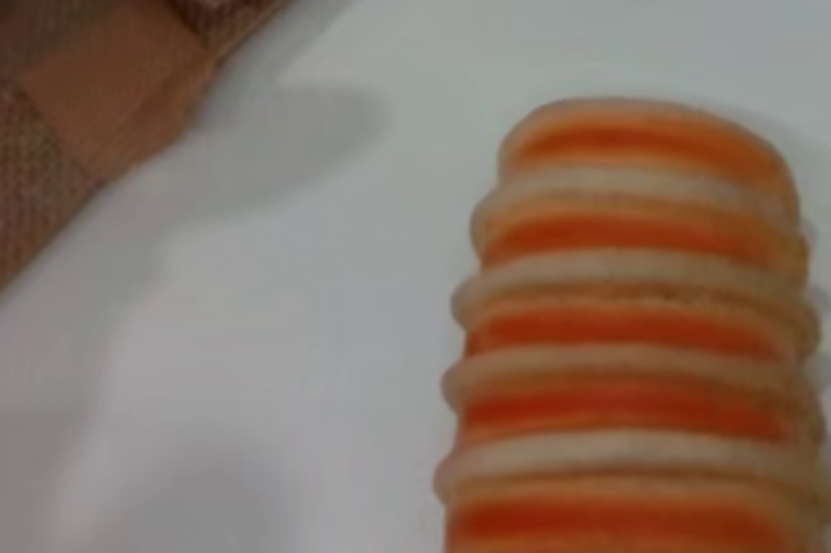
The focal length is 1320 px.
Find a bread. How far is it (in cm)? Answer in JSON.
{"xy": [639, 379], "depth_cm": 20.8}
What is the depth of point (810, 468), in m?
0.203
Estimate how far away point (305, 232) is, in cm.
27.2
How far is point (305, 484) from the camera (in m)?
0.243
